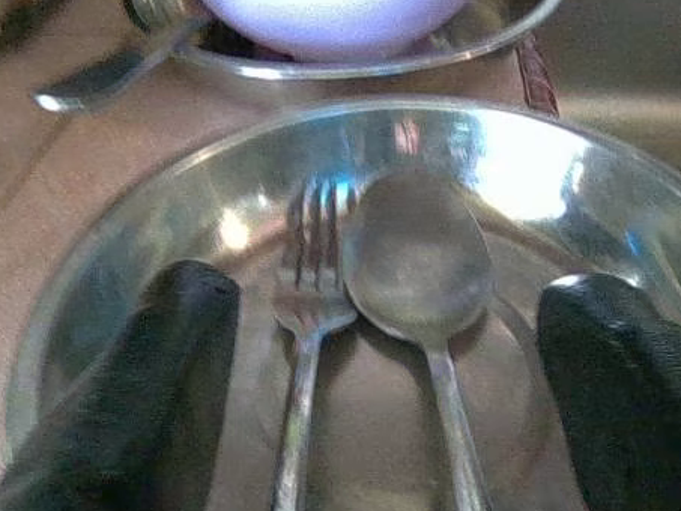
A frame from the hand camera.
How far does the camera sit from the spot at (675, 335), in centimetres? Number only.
7.2
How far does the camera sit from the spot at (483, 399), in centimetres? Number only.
14.7
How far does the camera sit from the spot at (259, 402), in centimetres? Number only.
14.6
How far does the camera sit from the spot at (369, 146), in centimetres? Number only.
18.2
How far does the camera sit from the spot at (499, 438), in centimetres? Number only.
13.9
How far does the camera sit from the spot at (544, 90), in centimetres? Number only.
23.8
